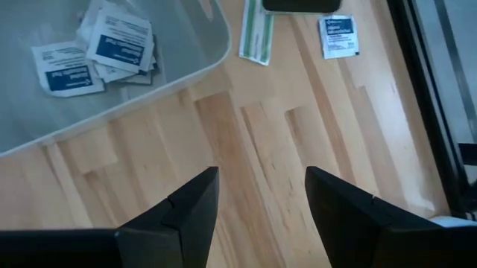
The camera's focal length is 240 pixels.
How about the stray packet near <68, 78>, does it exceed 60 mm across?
Nope.
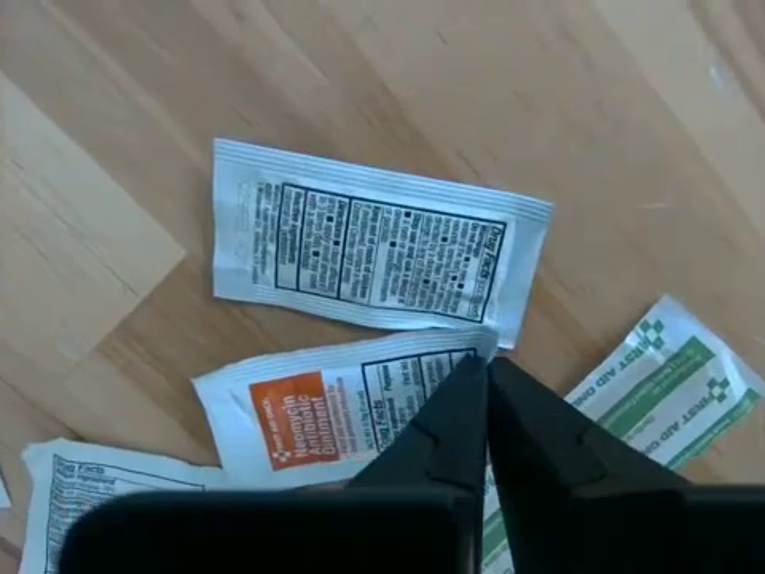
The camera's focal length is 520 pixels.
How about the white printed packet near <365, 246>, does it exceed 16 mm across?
Yep.
